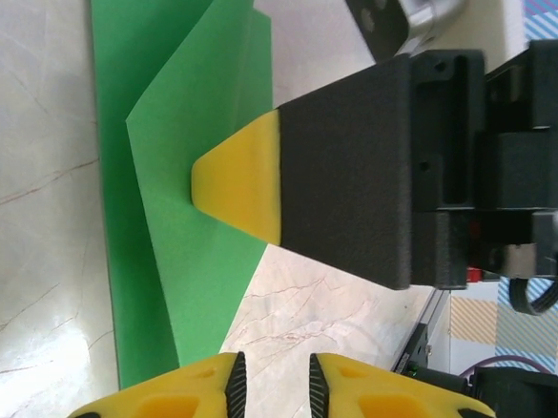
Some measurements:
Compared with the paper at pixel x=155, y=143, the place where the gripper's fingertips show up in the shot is lower.
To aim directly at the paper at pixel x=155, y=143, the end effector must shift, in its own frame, up.
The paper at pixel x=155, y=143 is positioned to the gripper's left.
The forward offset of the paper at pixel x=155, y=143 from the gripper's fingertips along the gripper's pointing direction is 0.052 m.
